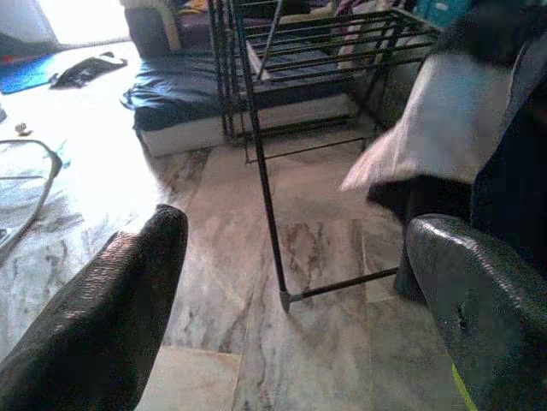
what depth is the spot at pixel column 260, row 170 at I'd estimate 72 cm.
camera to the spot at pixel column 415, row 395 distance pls Roughly 72 cm.
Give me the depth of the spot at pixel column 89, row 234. About 108 cm.
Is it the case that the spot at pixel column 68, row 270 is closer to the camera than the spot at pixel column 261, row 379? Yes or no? no
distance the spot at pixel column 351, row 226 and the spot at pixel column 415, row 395 Looks like 47 cm.
